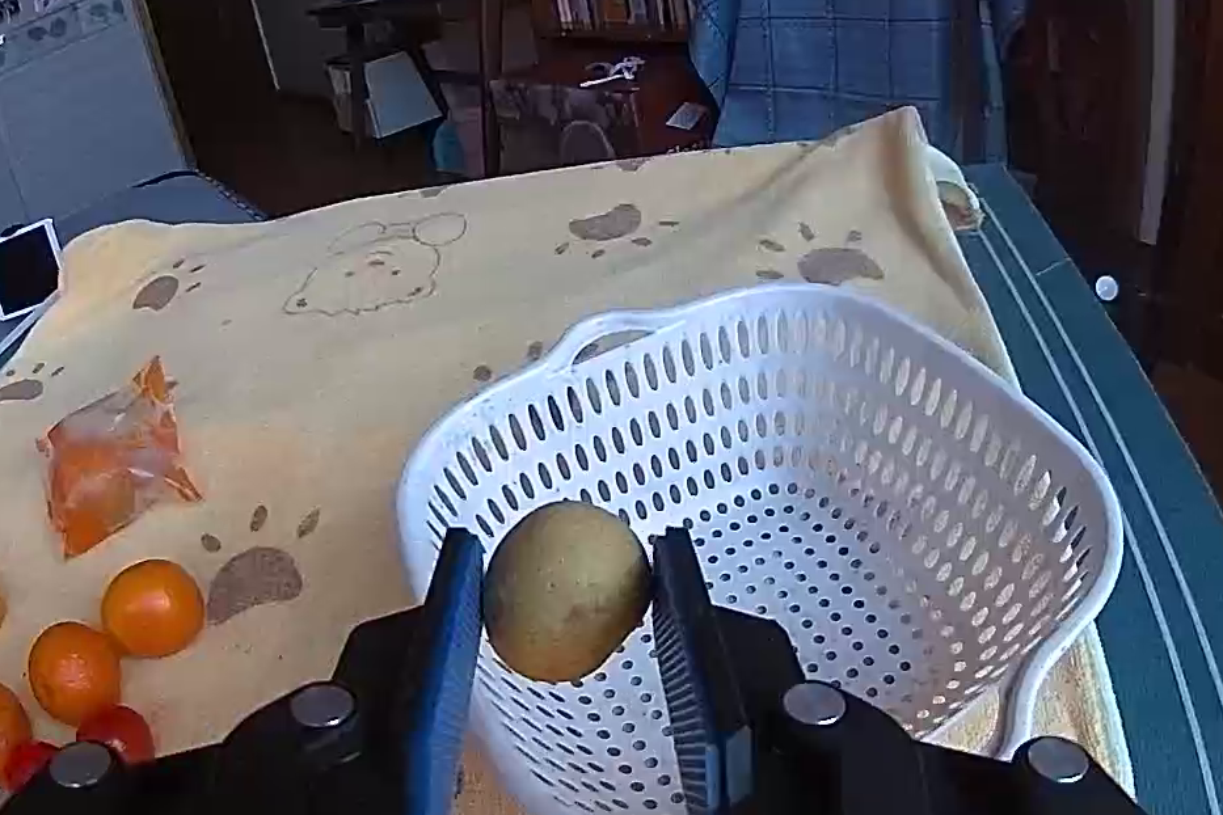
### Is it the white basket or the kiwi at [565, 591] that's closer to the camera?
It's the kiwi.

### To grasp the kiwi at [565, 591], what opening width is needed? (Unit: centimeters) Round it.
Somewhere near 3cm.

